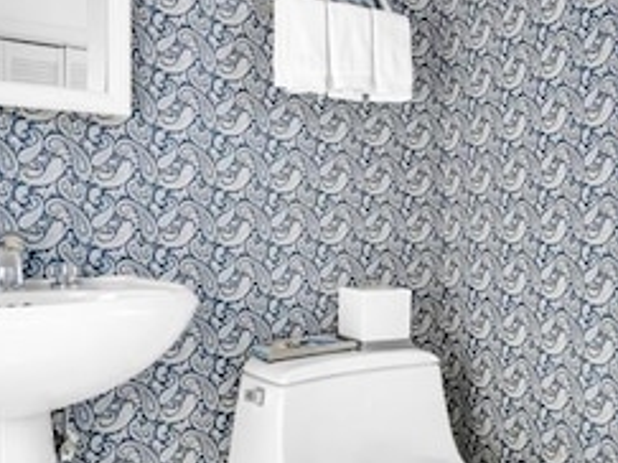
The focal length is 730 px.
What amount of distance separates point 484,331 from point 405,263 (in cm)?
31

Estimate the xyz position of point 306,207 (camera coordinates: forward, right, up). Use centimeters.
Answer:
(201, 0, 7)

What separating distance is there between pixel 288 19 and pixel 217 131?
33 cm

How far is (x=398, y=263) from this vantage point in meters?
2.14

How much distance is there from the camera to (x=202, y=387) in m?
1.90

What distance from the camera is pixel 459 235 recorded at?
6.93ft

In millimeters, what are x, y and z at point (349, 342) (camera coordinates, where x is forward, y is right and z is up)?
(1909, 116, -281)

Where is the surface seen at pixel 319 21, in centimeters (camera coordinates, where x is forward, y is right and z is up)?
(188, 3, 54)

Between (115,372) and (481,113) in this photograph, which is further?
(481,113)

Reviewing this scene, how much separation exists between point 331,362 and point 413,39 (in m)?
0.99

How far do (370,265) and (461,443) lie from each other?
1.94 ft

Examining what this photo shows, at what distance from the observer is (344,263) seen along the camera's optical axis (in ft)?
6.75

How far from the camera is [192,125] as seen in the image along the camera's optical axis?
1.86m

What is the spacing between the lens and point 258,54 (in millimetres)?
1936

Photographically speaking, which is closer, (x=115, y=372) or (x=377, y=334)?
(x=115, y=372)

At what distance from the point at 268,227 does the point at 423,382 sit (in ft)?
1.86

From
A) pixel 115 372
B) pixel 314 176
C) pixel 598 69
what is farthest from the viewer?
pixel 314 176

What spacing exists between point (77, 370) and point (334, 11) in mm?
1090

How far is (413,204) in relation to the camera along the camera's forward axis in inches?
85.4

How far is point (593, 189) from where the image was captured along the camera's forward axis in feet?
5.47

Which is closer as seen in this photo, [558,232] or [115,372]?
[115,372]

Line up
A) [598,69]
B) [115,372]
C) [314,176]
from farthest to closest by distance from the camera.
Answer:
[314,176]
[598,69]
[115,372]

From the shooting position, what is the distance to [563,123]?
1.75 meters
